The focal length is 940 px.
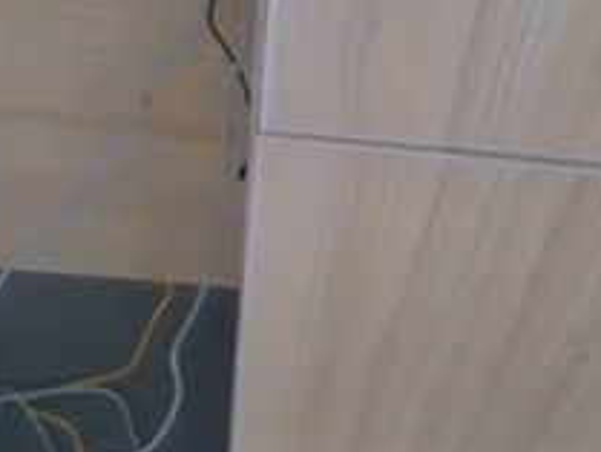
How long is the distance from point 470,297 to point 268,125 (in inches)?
7.03

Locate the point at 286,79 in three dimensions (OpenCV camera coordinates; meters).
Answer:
(-0.006, -0.067, 0.445)

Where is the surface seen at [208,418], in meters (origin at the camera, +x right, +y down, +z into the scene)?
(-0.117, 0.247, 1.226)

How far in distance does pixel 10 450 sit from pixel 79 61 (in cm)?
48.8

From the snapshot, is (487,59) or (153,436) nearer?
(487,59)

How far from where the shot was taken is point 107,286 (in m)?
1.322

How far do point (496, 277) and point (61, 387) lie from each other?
2.677 feet

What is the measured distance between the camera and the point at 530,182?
19.35 inches

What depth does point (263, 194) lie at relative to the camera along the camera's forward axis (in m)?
0.506

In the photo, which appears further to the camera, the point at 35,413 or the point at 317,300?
the point at 35,413

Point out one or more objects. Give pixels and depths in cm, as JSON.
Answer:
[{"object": "wood-grain cabinet drawer", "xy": [524, 50], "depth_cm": 42.8}]

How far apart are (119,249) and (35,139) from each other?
213mm

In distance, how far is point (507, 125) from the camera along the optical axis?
0.462m

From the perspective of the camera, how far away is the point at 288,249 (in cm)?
54.0

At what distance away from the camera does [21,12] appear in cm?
99.5

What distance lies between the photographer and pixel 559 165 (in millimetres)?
483

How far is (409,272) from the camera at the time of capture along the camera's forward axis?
0.551 m

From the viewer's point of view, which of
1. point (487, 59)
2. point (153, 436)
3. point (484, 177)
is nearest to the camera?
point (487, 59)
